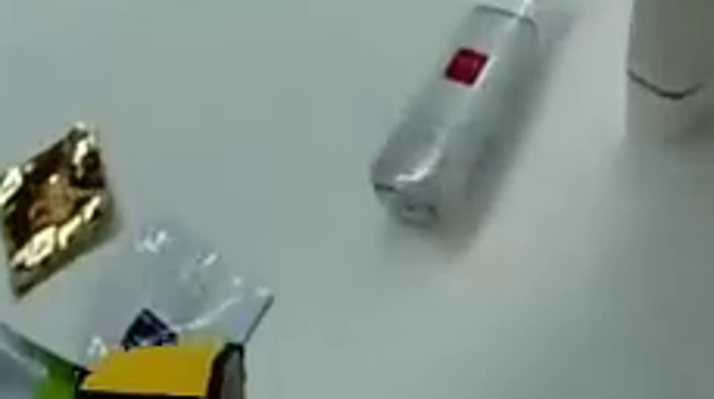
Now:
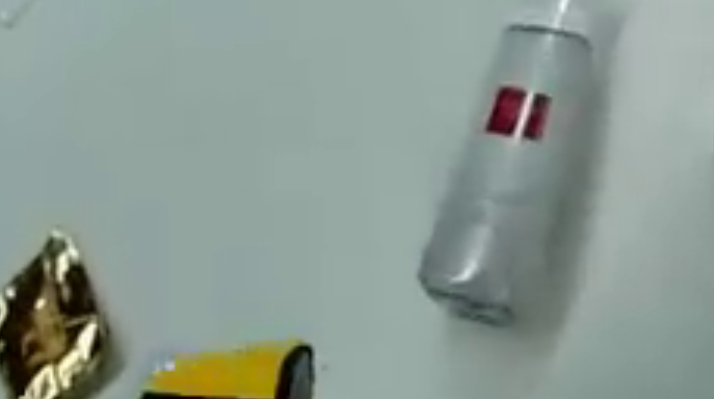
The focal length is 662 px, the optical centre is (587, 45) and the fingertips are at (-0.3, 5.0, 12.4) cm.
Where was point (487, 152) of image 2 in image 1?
[443, 93]
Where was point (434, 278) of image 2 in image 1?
[384, 177]
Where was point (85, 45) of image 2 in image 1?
out of view
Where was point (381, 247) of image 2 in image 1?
[345, 161]
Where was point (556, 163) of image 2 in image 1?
[490, 110]
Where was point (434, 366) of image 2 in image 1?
[372, 252]
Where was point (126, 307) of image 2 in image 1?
[126, 187]
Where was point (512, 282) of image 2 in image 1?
[441, 192]
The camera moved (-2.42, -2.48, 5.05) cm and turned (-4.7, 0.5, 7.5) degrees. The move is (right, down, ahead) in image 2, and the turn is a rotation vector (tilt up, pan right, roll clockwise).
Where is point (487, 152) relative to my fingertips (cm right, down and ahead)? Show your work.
Match in image 1: (443, 93)
Lens distortion: small
Without the rotation = (443, 93) rotated by (4.7, -0.5, -7.5) degrees = (441, 58)
Parallax in y = 58 - 152 = -94 px
Pixels from centre = 58 - 45 = 13 px
Depth = (focal length * move down - pixels from centre * move ahead) / parallax = (662 * (-2.48) - 13 * 5.05) / (-94) = (-1641.76 - 65.65) / (-94) = -1707.41 / (-94) = 18.2 cm
Right of the camera = (x - centre x) * depth / focal length = (487 - 587) * 18.2 / 662 = -2.7 cm
Down from the camera = (y - centre y) * depth / focal length = (152 - 45) * 18.2 / 662 = 2.9 cm
From the fingertips = (right, down, depth) - fingertips = (-2.7, 2.9, 18.2) - (-0.3, 5.0, 12.4) = (-2.4, -2.1, 5.8) cm
Is that point where the fingertips would close? no
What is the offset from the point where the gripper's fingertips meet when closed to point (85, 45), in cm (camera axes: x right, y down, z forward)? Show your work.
Match in image 1: out of view, so can't triangulate
Depth by eye ≈ 24.6 cm
Right of the camera ≈ -23.7 cm
Down from the camera ≈ 0.0 cm
From the fingertips = (right, down, depth) - fingertips = (-23.7, 0.0, 24.6) - (-0.3, 5.0, 12.4) = (-23.4, -5.0, 12.2) cm
Is that point where the fingertips would close? no
